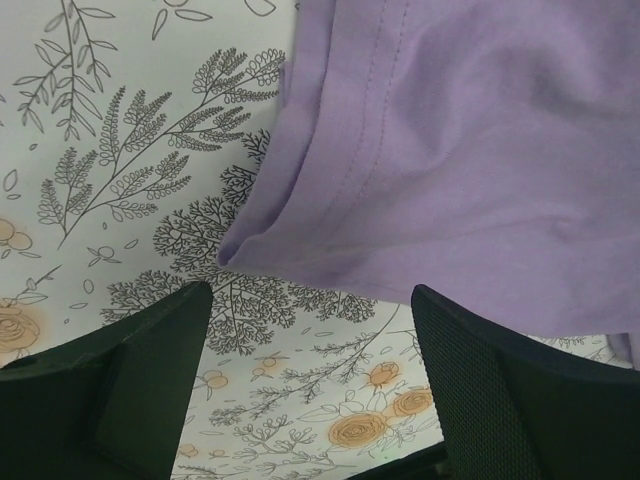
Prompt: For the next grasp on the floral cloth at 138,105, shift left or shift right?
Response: left

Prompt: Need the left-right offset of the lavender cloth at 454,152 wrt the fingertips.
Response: 5.2 centimetres right

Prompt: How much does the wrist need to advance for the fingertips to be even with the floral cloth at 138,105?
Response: 3.3 centimetres

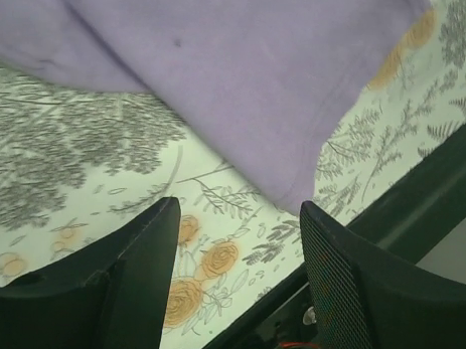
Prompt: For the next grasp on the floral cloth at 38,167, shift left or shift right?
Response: left

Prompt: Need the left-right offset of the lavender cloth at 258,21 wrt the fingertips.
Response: 1.1 centimetres right

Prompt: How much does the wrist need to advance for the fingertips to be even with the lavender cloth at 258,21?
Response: 11.2 centimetres

